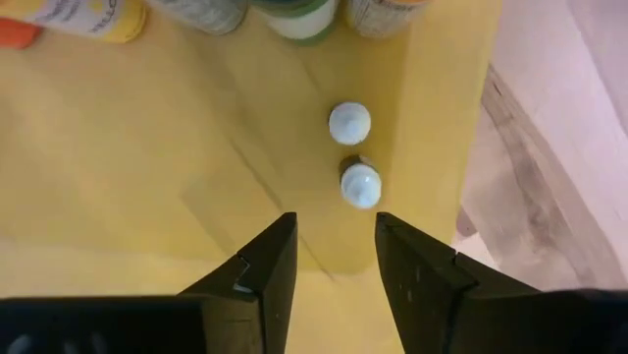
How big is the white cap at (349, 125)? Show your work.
Real span ≈ 1.7 cm
Edge pixels: (349, 102), (349, 145)
Span in pixels = 145 - 102 = 43 px
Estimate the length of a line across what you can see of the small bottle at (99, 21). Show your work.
Real span ≈ 5.0 cm
Edge pixels: (22, 21), (144, 21)
Span in pixels = 144 - 22 = 122 px
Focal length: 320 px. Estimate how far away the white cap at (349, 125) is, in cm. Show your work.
Distance from the camera = focal length × real span / span in pixels = 320 × 1.7 / 43 = 12.7 cm
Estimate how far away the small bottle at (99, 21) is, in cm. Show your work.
Distance from the camera = focal length × real span / span in pixels = 320 × 5.0 / 122 = 13.1 cm
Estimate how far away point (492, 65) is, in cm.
15.9
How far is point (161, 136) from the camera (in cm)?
17.4
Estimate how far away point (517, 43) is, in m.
0.156
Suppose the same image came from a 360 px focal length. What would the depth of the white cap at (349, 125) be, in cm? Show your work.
Distance from the camera = focal length × real span / span in pixels = 360 × 1.7 / 43 = 14.2 cm
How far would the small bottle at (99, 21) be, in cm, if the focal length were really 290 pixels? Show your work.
Distance from the camera = focal length × real span / span in pixels = 290 × 5.0 / 122 = 11.9 cm
